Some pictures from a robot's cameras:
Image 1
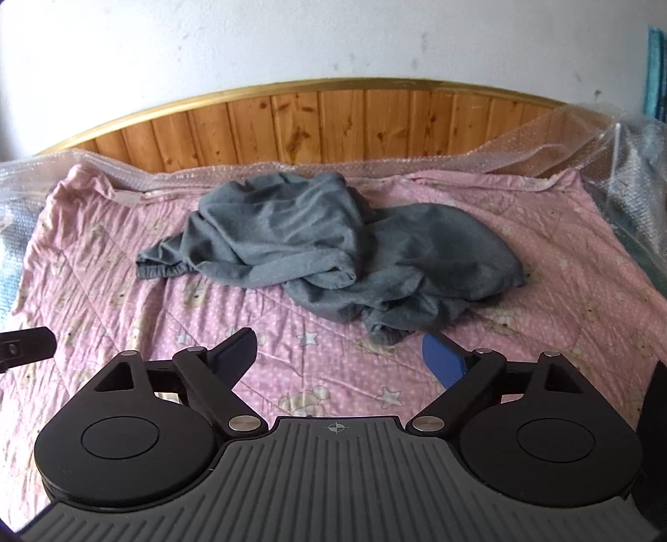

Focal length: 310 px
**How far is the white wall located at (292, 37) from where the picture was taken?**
~43.7 centimeters

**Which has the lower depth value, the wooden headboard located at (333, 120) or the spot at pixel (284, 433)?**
The spot at pixel (284, 433)

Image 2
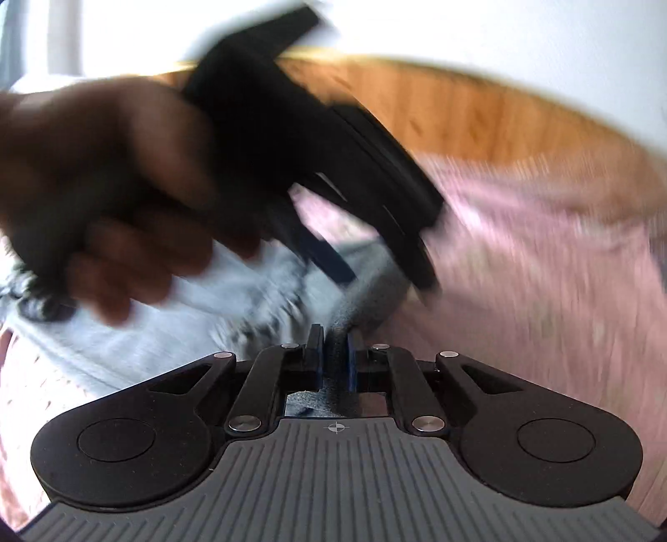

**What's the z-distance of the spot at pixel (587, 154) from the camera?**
~38.7 centimeters

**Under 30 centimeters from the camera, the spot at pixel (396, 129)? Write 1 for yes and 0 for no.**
0

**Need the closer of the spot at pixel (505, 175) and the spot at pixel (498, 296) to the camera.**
The spot at pixel (498, 296)

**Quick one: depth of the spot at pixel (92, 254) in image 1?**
~53.8 centimeters

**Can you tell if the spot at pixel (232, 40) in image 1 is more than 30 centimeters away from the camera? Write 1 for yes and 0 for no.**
1

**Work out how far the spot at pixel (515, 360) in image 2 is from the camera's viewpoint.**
~20.6 centimeters

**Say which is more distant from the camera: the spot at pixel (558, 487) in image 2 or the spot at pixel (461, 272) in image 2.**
The spot at pixel (461, 272) in image 2

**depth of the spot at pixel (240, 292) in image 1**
~45.8 centimeters

